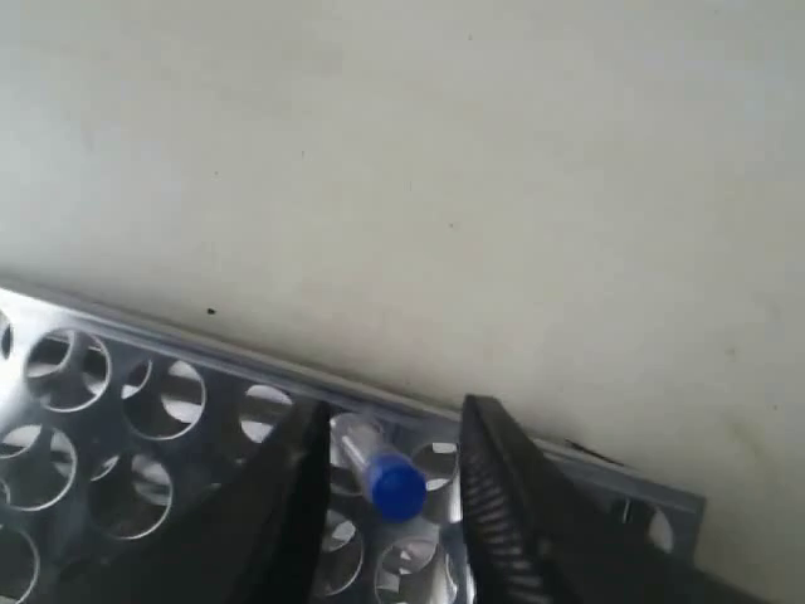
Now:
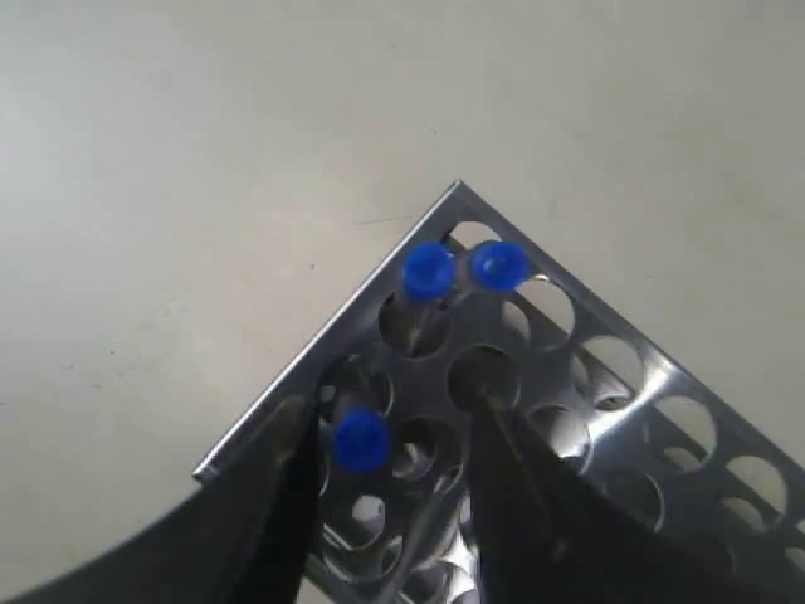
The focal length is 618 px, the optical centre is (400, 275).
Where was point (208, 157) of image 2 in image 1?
out of view
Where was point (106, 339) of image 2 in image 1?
out of view
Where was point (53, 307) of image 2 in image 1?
out of view
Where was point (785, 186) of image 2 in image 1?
[328, 17]
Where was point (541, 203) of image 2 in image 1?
[64, 140]
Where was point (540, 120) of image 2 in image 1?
[33, 51]
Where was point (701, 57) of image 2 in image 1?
out of view
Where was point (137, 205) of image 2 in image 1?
out of view
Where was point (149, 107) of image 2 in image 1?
out of view
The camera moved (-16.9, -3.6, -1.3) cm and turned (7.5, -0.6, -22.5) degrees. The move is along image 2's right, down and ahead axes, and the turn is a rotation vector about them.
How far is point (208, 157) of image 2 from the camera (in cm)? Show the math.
Same point in image 1: out of view, so can't triangulate
Depth by eye ≈ 25.5 cm
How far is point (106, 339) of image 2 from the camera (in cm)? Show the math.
Same point in image 1: out of view, so can't triangulate
Depth by eye ≈ 23.7 cm
